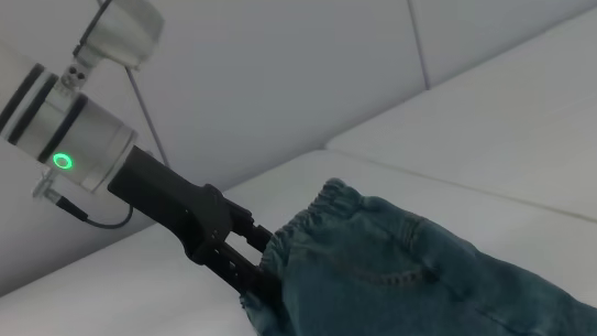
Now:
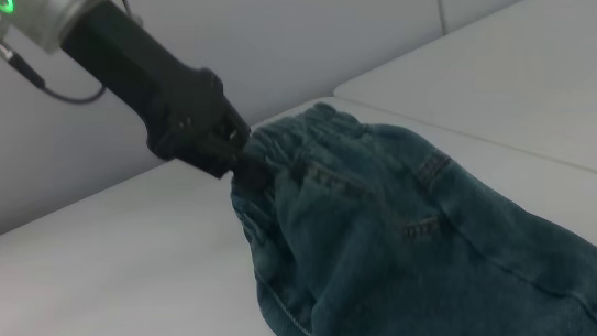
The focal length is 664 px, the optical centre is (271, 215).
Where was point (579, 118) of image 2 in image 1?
[551, 167]
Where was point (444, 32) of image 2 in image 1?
[427, 86]
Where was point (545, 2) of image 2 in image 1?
[522, 57]
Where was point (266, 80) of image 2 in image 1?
[262, 136]
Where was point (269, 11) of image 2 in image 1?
[263, 73]
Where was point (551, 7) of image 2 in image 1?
[527, 61]
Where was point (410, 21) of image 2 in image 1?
[395, 77]
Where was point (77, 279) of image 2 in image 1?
[87, 329]
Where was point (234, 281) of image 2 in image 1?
[235, 327]
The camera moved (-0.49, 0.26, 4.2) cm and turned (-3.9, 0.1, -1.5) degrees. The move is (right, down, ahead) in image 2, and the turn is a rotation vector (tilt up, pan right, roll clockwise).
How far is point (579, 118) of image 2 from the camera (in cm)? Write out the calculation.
Same point in image 1: (551, 167)
Lens distortion: small
Without the rotation = (551, 167) rotated by (3.9, -0.1, 1.5) degrees = (553, 129)
Shift in x = 553 - 579 = -26 px
Pixels from centre = 553 - 271 = 282 px
Depth = (focal length × move right - pixels from centre × move ahead) / shift = (664 × (-0.49) - 282 × 4.2) / (-26) = (-325.36 - 1184.4) / (-26) = -1509.76 / (-26) = 58.1 cm
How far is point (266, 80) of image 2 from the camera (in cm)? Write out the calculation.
Same point in image 1: (262, 136)
Lens distortion: small
Without the rotation = (262, 136) rotated by (3.9, -0.1, 1.5) degrees = (263, 89)
Shift in y = 89 - 80 = 9 px, too small to triangulate
Depth ≈ 83.4 cm
